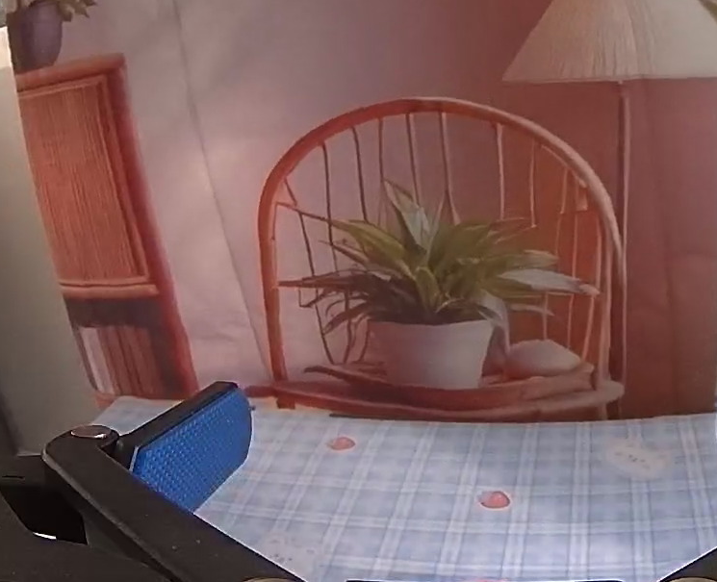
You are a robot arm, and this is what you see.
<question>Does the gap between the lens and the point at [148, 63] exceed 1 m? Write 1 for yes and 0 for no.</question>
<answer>0</answer>
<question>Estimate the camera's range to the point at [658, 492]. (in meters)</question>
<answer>0.576 m</answer>
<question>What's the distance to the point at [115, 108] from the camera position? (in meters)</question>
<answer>0.817 m</answer>
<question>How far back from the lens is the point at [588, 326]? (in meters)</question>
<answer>0.785 m</answer>
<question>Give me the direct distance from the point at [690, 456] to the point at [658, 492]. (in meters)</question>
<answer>0.061 m</answer>
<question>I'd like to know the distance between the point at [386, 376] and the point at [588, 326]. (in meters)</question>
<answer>0.249 m</answer>
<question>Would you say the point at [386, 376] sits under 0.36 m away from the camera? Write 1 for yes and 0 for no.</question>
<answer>0</answer>
